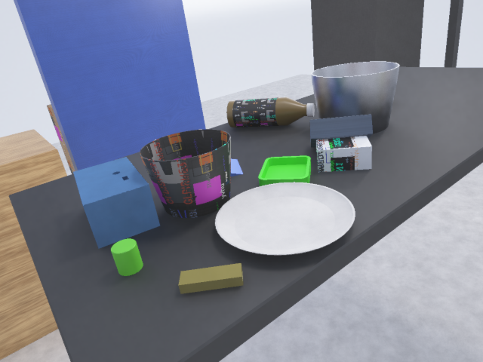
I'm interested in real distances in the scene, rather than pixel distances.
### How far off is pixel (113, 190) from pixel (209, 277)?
roughly 19 cm

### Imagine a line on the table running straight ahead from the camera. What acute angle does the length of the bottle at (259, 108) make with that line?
roughly 68°

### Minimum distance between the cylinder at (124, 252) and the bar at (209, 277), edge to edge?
roughly 6 cm

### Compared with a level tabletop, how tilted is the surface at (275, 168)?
roughly 2°

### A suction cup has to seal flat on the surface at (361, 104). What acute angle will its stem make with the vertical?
roughly 82°

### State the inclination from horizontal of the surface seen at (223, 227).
roughly 28°

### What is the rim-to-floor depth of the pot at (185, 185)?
roughly 8 cm

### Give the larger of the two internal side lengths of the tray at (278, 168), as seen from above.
roughly 8 cm

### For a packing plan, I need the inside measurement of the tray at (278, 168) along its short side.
roughly 7 cm

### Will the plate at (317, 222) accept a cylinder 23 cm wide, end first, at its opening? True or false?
false

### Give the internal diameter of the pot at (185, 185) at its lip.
roughly 13 cm

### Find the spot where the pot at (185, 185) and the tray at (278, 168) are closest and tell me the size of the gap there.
roughly 4 cm

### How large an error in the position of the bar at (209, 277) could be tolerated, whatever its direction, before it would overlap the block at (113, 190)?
roughly 13 cm

